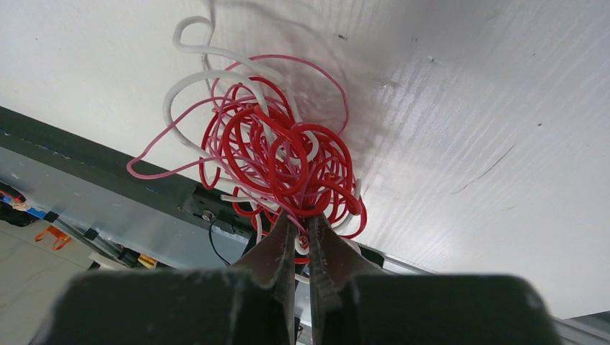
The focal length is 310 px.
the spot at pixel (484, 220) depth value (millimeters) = 186
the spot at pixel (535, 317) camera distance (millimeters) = 30
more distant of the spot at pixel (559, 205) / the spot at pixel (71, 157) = spot at pixel (71, 157)
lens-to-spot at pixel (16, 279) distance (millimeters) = 2286
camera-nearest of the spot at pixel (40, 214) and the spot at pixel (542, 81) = spot at pixel (542, 81)
